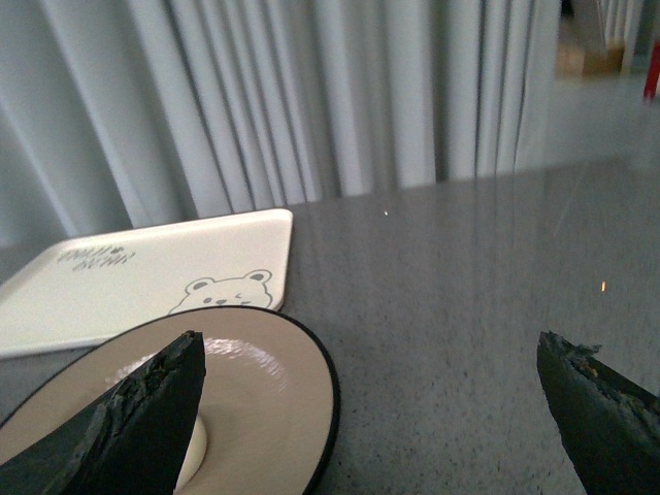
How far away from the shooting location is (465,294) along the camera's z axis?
402mm

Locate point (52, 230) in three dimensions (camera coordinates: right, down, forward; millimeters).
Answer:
(-491, -39, 718)

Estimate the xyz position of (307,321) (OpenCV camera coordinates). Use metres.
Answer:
(-0.022, 0.067, 0.401)

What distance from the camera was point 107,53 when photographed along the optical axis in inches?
22.15

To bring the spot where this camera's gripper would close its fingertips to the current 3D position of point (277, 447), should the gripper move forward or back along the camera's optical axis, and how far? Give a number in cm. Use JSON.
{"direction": "forward", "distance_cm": 14.5}

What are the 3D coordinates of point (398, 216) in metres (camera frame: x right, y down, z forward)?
(0.097, -0.052, 0.585)

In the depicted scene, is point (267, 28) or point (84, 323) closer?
point (84, 323)

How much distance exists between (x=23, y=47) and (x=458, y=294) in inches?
25.81

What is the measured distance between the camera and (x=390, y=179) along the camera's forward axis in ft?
2.274

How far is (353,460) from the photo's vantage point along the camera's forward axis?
264 mm

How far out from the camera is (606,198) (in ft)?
1.759

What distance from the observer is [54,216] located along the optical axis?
2.292ft

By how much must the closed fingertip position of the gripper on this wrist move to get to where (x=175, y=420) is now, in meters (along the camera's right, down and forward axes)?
(-0.040, 0.012, -0.016)

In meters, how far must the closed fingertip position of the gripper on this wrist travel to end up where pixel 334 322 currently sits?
0.297

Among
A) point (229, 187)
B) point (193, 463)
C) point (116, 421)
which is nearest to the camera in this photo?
point (116, 421)

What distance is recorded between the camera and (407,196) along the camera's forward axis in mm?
645

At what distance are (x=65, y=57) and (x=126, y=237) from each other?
0.266 meters

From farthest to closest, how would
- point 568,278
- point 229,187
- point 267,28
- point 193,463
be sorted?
point 229,187 > point 267,28 > point 568,278 > point 193,463

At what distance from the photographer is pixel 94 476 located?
60 millimetres

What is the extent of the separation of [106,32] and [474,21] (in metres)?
0.502

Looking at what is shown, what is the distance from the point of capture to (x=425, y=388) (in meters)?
0.307

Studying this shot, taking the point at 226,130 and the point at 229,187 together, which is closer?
the point at 226,130

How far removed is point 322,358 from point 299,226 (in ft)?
1.119

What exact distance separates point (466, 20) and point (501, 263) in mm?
351

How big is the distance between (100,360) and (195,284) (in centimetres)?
18.5

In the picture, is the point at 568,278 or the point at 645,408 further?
the point at 568,278

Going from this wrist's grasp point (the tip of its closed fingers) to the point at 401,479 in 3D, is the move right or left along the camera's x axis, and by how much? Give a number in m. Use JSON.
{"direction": "right", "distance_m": 0.036}
